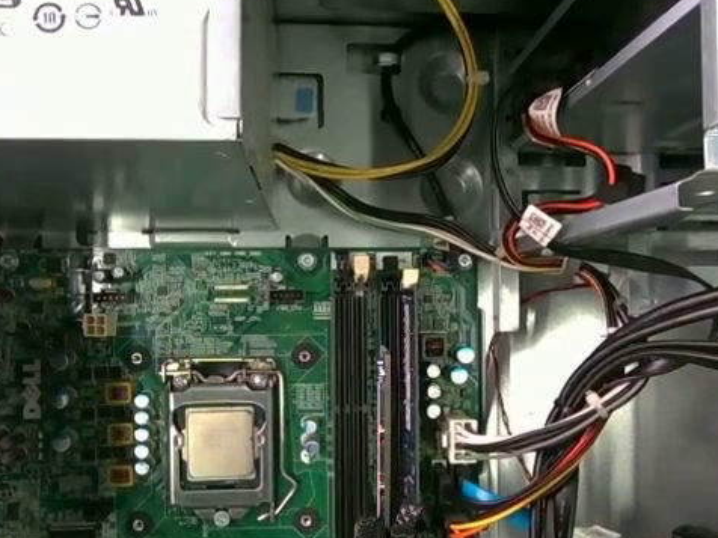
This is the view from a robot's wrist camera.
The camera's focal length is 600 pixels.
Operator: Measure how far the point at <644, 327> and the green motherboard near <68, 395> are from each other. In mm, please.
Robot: about 240 mm
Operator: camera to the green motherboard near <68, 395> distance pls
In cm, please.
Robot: about 25.9 cm
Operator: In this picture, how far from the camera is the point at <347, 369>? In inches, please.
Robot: about 10.5 in
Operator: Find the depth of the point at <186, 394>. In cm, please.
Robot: about 26.0 cm
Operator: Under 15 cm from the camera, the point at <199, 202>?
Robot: no
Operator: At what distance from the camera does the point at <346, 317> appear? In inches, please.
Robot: about 10.6 in
